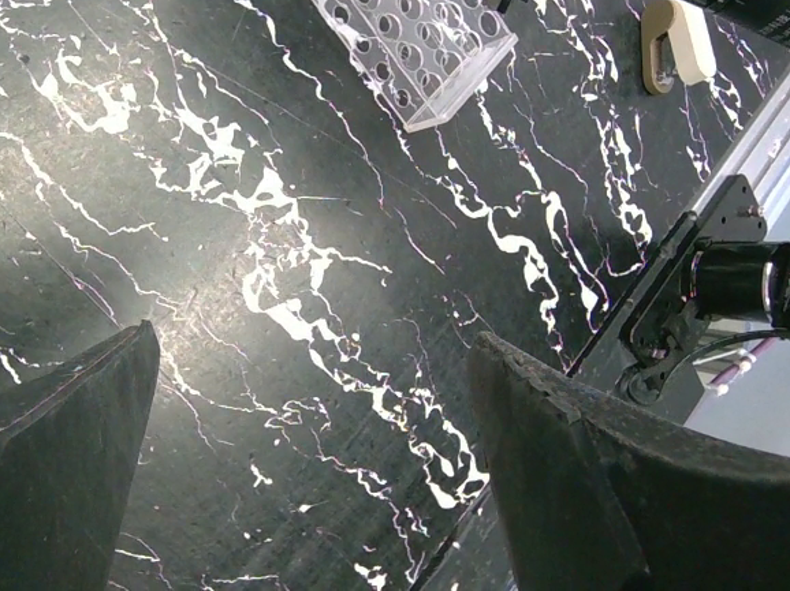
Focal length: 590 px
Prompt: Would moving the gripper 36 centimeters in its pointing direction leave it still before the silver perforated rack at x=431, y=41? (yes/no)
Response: no

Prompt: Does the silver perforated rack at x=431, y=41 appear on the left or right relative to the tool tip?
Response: right

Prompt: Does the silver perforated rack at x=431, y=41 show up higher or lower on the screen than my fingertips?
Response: higher

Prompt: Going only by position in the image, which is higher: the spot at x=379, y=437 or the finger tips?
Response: the finger tips

